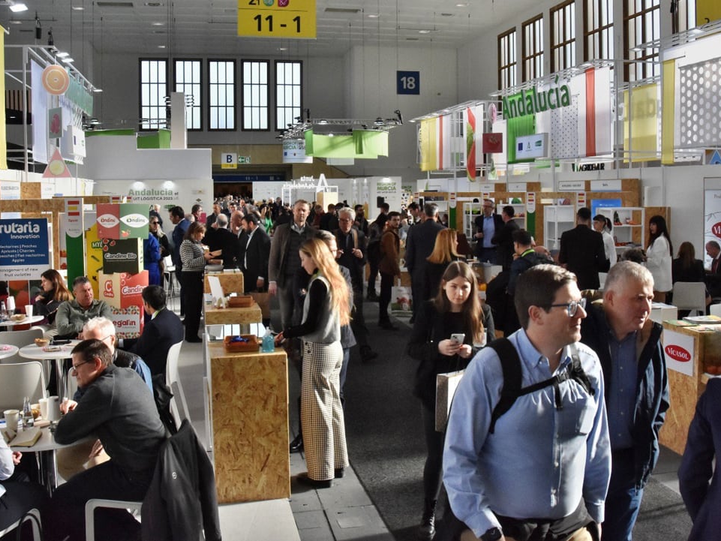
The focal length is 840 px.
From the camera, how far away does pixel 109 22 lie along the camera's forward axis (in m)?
26.9

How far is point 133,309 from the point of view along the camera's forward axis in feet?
29.4

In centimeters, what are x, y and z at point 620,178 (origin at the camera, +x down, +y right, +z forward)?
(-156, 439, 1417)

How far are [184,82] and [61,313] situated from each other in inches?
1119

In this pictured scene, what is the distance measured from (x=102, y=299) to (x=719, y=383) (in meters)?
8.15

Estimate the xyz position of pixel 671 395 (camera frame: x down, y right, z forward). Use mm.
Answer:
(885, 2200, 5923)

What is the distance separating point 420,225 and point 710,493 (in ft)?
20.7

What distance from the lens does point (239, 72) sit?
34.0 m

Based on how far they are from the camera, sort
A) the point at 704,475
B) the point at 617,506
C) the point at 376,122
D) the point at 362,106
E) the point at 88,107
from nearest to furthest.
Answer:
the point at 704,475 → the point at 617,506 → the point at 88,107 → the point at 376,122 → the point at 362,106

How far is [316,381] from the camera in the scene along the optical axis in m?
5.11

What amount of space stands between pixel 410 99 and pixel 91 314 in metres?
26.8

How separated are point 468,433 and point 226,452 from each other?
9.85 feet

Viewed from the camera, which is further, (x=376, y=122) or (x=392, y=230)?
(x=376, y=122)

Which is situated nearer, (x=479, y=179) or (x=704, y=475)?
(x=704, y=475)

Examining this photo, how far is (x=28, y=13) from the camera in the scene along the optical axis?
25864 mm

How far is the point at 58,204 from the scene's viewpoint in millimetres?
9713

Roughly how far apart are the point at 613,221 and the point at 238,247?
6149mm

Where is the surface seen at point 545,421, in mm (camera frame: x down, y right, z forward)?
(402, 492, 2238)

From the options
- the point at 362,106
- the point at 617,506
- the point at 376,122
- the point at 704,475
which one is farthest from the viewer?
the point at 362,106

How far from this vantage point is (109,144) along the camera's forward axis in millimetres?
19592

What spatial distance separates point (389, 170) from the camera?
3353 centimetres

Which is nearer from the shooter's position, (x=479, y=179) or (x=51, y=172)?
(x=51, y=172)

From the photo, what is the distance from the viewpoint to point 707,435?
2.43 m
